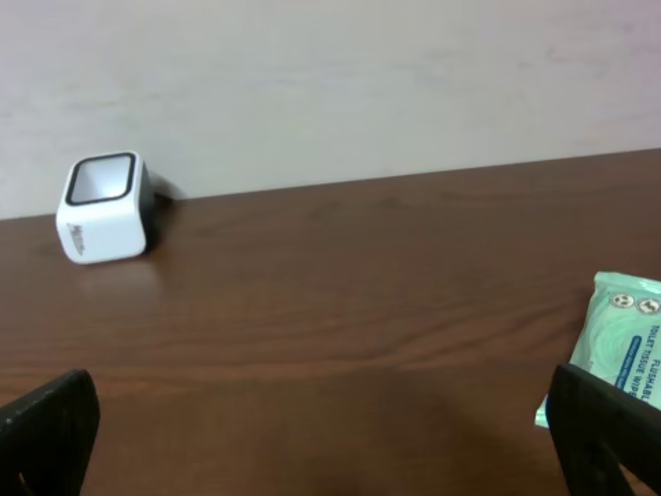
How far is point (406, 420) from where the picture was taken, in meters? It's roughly 0.283m from the lens.
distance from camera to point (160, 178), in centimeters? The depth is 58.1cm.
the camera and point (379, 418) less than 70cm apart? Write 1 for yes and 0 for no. 1
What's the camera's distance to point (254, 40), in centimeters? About 49.7cm.
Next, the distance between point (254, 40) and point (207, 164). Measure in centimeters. 16.4cm
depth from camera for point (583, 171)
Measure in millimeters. Roughly 567mm.
